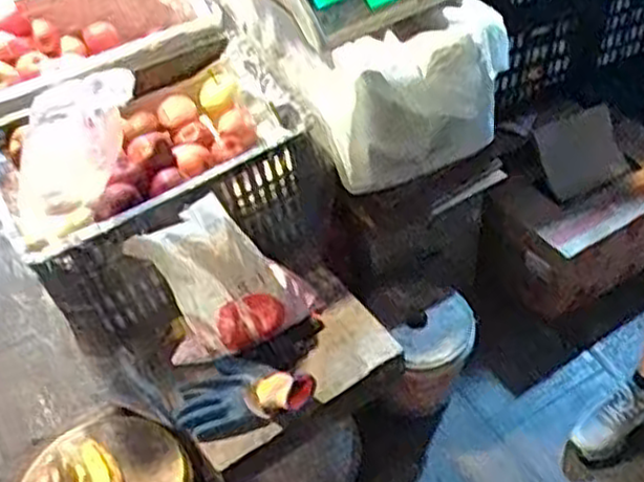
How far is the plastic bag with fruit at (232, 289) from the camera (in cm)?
127.4
